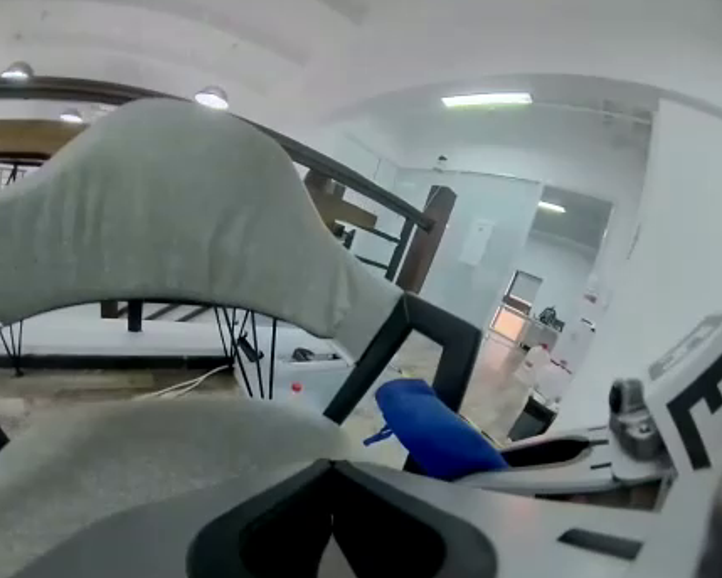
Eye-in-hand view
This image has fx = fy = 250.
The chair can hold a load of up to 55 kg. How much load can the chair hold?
The chair can hold up to 55 kg.
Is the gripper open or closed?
The gripper looks closed, with its dark fingertips meeting.
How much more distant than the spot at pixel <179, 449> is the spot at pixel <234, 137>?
0.143 m.
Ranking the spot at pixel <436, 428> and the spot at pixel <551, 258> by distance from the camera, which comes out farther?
the spot at pixel <551, 258>
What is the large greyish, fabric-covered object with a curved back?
A chair
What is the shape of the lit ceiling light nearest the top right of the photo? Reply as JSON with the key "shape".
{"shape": "rectangle"}
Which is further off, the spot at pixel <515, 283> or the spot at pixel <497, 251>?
That would be the spot at pixel <515, 283>.
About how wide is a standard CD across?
A standard CD is about 12 centimetres across.
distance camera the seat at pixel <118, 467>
Around 0.121 m.
